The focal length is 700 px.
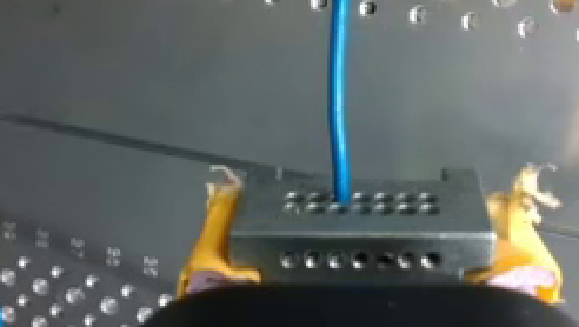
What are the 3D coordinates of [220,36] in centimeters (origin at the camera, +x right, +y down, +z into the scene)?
(-2.9, -5.3, 30.0)

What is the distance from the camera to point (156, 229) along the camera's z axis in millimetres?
329

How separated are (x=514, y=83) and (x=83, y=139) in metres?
0.197

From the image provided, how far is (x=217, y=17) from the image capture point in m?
0.299

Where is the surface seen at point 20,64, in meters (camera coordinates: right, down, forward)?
(-0.125, -0.046, 0.344)

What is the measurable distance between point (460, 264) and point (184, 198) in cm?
22.0

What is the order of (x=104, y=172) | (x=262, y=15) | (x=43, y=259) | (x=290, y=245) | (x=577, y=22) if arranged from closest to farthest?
(x=290, y=245)
(x=577, y=22)
(x=262, y=15)
(x=104, y=172)
(x=43, y=259)

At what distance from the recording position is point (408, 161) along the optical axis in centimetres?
27.4

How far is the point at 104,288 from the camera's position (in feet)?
1.135

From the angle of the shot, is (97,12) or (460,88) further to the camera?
(97,12)

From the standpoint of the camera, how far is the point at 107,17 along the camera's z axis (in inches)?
12.61

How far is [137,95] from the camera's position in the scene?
1.055 feet

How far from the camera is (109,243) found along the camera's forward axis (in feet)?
1.120

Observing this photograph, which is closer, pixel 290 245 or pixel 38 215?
pixel 290 245

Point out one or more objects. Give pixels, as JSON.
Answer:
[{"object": "connector", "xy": [356, 217]}]

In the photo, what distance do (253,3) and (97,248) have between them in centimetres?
14.0

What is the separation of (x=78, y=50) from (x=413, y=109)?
157 millimetres

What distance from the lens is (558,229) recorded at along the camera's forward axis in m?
0.253
